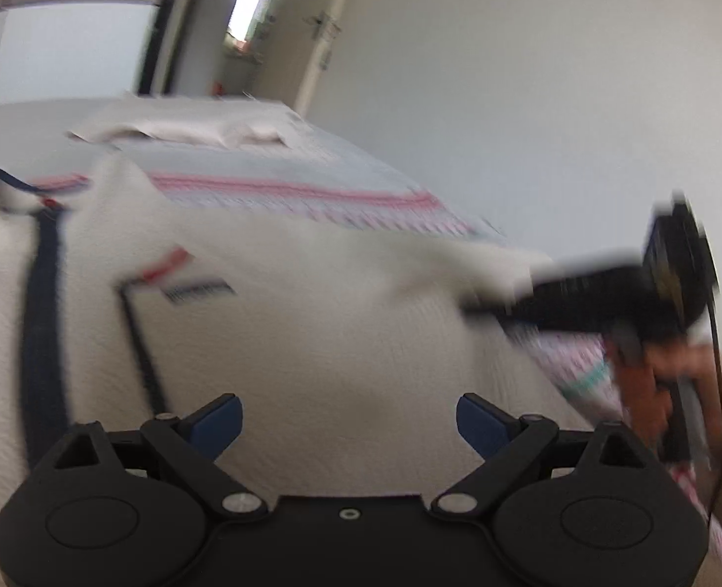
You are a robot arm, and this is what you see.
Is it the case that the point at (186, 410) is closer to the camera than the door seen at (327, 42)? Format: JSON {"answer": true}
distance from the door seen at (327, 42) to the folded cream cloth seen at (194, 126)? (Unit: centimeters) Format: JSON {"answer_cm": 151.0}
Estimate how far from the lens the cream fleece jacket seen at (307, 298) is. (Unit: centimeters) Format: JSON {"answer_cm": 27.3}
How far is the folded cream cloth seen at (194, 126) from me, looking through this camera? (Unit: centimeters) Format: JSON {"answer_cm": 58.5}
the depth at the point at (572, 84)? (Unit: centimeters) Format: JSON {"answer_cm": 93.0}
